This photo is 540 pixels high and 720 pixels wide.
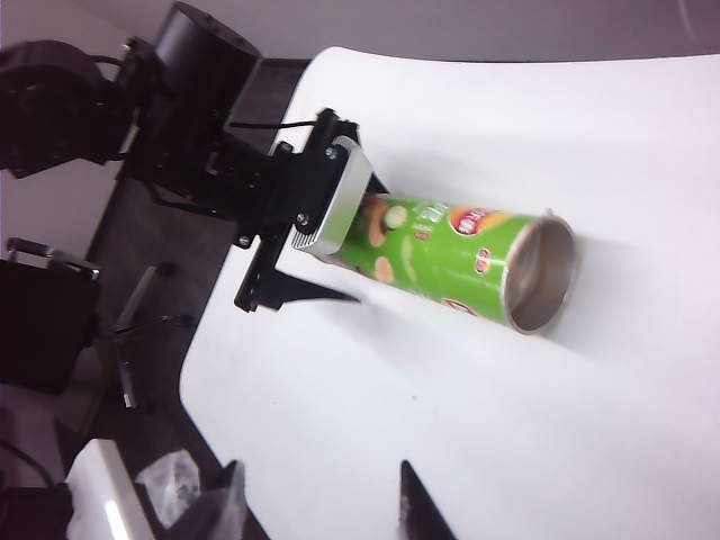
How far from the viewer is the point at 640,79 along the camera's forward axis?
32.1 cm

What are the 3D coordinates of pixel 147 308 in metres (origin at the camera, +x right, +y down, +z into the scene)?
(-0.989, 0.183, 2.323)

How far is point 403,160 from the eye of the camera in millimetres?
462

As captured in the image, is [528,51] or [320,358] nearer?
[320,358]

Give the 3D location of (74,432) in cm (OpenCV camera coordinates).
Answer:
(-118.8, 66.9, 209.3)

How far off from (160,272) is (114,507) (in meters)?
1.935

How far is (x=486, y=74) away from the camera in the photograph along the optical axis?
418 mm

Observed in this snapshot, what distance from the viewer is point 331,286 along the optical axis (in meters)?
0.482

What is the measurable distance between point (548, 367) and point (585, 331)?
3.1cm

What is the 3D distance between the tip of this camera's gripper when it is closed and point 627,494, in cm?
23.3

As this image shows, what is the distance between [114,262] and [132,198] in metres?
0.378

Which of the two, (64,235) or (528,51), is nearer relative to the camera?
(528,51)

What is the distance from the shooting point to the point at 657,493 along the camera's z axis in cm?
25.4

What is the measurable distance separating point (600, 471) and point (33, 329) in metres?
1.868

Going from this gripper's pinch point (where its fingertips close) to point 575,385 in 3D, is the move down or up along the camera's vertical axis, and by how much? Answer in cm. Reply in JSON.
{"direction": "down", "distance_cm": 3.1}

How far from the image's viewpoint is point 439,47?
1301mm

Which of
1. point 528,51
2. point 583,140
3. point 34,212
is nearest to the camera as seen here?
point 583,140

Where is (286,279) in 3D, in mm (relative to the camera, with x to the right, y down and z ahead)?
(-59, 8, 375)

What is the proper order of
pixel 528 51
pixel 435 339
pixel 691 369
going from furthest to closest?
1. pixel 528 51
2. pixel 435 339
3. pixel 691 369

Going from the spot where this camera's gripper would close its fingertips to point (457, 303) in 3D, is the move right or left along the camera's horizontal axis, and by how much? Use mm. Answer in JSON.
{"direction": "right", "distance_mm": 65}

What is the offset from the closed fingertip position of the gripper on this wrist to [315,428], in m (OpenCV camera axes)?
(-0.035, 0.099, 0.342)

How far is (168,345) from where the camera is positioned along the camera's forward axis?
6.687 feet

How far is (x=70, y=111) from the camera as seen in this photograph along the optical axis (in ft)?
0.962

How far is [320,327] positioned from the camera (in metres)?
0.473

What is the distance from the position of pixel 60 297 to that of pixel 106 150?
170.8cm

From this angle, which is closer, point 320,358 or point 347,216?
point 347,216
